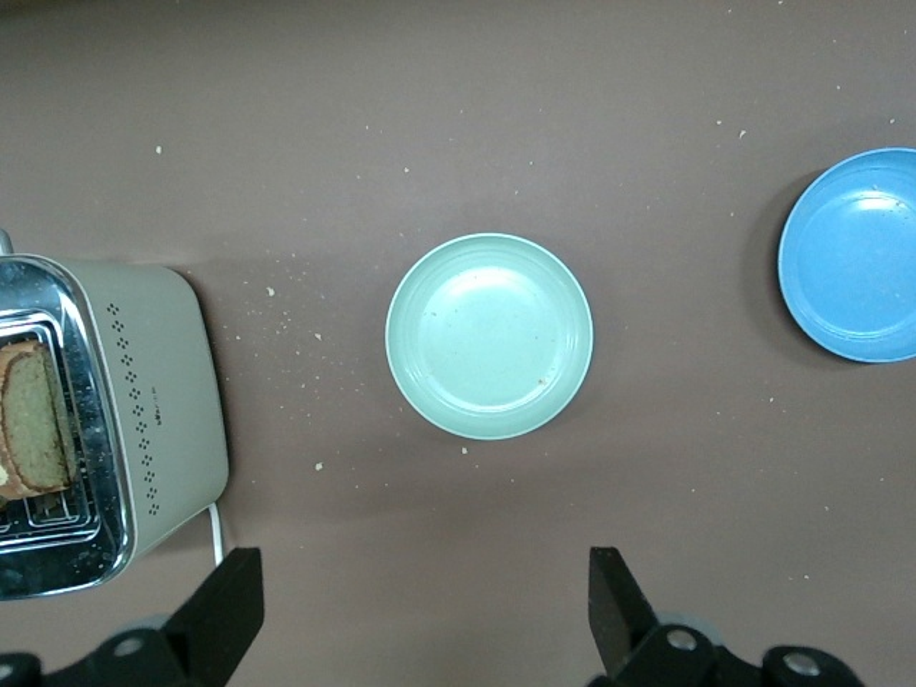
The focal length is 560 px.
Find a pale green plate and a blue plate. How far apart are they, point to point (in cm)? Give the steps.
Pale green plate: at (488, 335), depth: about 54.3 cm
Blue plate: at (855, 256), depth: about 52.2 cm
Offset across the image: about 35.6 cm
Depth offset = 54.3 - 52.2 = 2.1 cm
Total distance = sqrt(offset across the image^2 + depth offset^2) = sqrt(35.6^2 + 2.1^2) = 35.7 cm
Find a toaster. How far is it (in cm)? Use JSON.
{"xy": [150, 394], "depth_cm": 43.8}
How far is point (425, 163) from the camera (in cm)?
53.5
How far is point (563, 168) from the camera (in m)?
0.532
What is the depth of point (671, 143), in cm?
52.7
